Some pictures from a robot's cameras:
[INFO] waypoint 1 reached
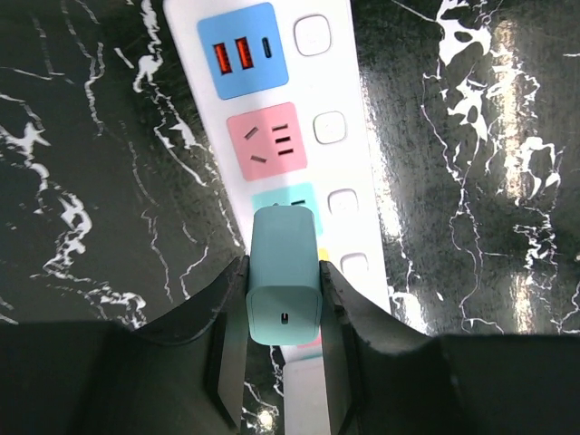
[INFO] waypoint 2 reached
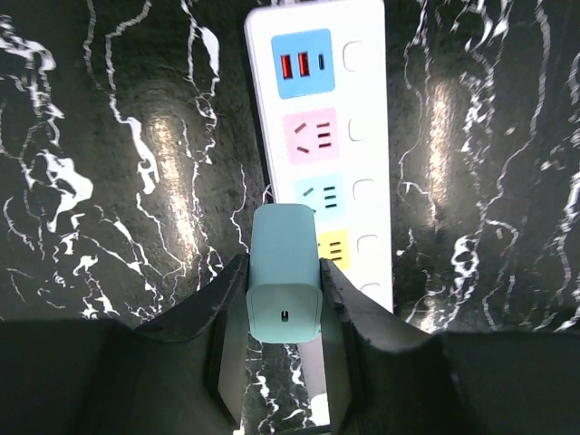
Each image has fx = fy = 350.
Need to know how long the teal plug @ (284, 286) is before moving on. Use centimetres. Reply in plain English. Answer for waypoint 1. The estimated length of the teal plug @ (284, 286) is 5.6 centimeters.
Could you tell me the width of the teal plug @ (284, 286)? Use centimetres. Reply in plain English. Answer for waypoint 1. Width-wise, the teal plug @ (284, 286) comes in at 2.5 centimeters.
